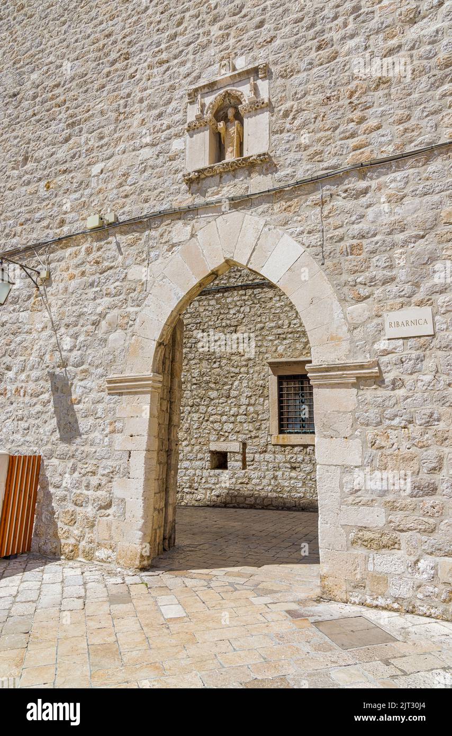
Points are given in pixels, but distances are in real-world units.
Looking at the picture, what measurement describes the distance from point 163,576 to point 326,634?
170 cm

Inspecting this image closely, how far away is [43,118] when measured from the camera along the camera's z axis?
582 cm

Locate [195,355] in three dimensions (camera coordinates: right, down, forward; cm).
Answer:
(-63, -25, 965)

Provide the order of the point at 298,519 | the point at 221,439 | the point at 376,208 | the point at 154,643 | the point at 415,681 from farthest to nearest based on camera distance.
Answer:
the point at 221,439
the point at 298,519
the point at 376,208
the point at 154,643
the point at 415,681

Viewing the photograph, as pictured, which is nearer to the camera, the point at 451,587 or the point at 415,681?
the point at 415,681

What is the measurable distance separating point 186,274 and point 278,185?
3.76 feet

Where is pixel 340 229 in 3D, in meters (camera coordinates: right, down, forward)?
(0.93, -1.13, 3.89)

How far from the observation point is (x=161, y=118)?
4969 mm

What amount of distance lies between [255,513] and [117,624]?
17.2ft

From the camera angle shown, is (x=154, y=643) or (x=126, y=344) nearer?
(x=154, y=643)

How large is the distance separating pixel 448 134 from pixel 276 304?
555 cm

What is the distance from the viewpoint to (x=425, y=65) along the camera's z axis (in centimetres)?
374

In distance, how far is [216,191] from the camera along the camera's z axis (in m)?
4.55

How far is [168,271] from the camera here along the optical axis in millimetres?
4602

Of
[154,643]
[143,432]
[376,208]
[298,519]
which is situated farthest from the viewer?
[298,519]

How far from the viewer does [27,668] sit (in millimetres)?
2428

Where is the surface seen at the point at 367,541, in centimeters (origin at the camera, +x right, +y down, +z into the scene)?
(101, 125, 342)

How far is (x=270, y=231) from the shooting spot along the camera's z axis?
4184 millimetres

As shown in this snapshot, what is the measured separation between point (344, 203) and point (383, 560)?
2.77m

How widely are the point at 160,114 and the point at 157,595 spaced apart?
181 inches

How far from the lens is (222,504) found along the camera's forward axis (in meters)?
8.89

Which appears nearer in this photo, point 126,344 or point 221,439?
point 126,344

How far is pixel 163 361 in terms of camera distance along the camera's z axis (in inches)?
188
